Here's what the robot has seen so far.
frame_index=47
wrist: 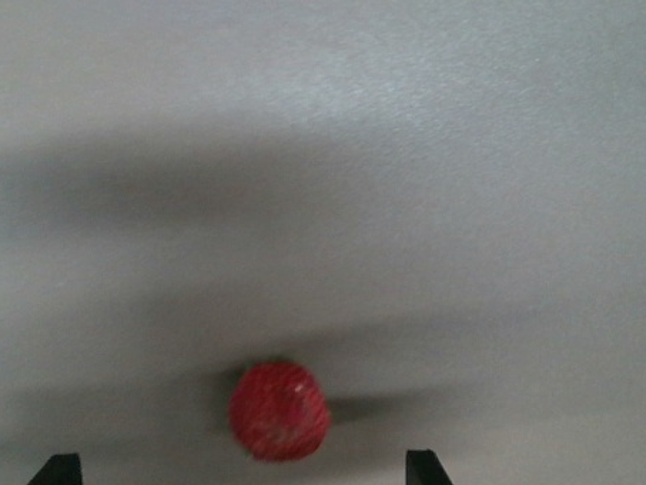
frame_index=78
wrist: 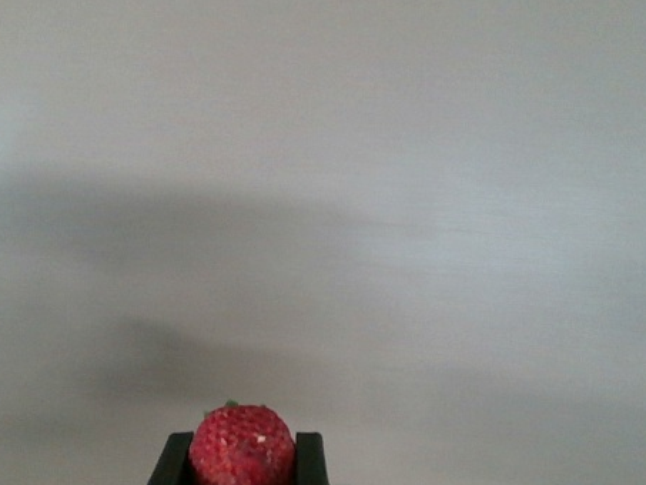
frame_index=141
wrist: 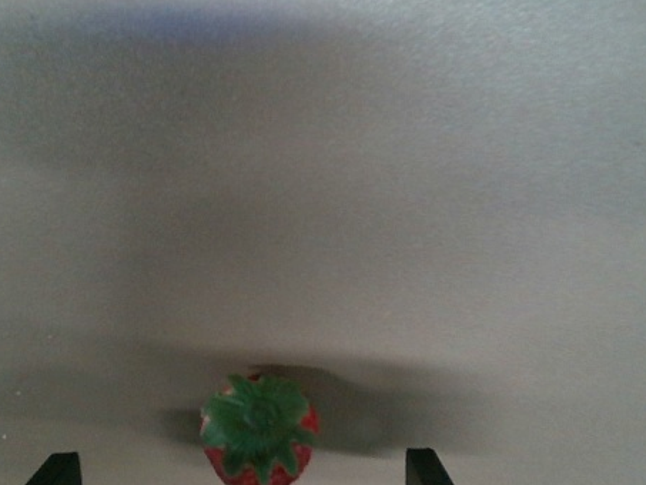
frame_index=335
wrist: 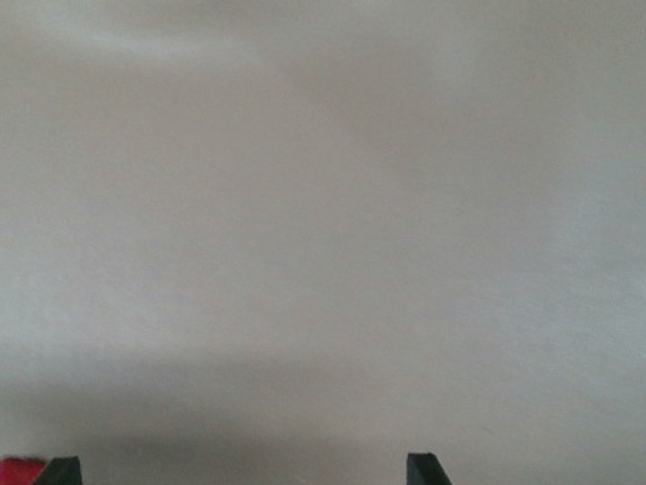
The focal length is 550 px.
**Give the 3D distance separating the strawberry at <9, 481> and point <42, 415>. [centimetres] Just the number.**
4.1

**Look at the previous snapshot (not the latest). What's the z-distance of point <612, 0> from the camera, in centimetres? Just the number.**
12.0

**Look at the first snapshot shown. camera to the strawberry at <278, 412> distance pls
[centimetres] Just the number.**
16.6

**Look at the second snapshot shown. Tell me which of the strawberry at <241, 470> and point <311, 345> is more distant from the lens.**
point <311, 345>

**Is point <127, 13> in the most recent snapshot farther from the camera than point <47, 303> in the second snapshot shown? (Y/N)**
Y

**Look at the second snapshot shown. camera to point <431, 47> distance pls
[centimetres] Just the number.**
26.6

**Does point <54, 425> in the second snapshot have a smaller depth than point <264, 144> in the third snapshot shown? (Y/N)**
N

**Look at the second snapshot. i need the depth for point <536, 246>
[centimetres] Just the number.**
26.9

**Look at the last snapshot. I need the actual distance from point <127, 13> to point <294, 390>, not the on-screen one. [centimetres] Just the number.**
27.6

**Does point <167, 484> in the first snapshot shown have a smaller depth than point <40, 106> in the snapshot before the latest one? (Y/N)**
N

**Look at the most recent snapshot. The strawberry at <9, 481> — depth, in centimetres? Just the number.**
31.1

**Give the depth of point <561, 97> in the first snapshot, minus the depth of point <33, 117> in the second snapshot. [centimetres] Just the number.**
-8.4

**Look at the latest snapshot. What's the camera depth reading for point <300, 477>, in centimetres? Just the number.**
30.3

